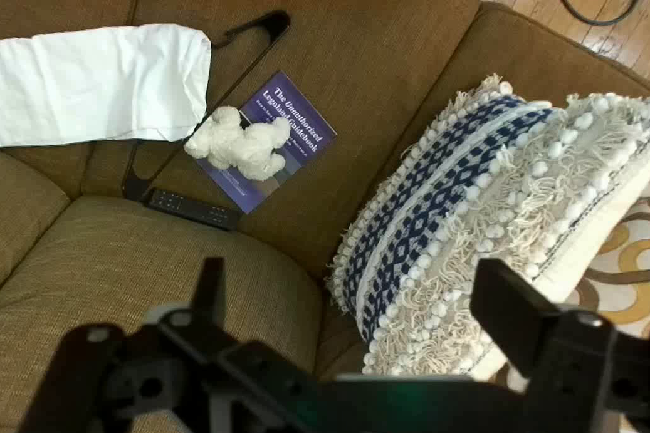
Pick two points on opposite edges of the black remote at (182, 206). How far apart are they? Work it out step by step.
Actual span ~ 17.9 cm
Endpoints: (150, 197), (236, 221)
Span in the image = sqrt((236 - 150)**2 + (221 - 197)**2) = 89 px
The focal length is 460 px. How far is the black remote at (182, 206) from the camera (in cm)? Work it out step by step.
Depth = focal length * actual span / span in the image = 460 * 17.9 / 89 = 92.5 cm
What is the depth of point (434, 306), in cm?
54.2
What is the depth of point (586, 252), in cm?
47.6
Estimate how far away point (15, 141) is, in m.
0.911
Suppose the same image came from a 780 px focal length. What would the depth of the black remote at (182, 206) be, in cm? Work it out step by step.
Depth = focal length * actual span / span in the image = 780 * 17.9 / 89 = 156.9 cm
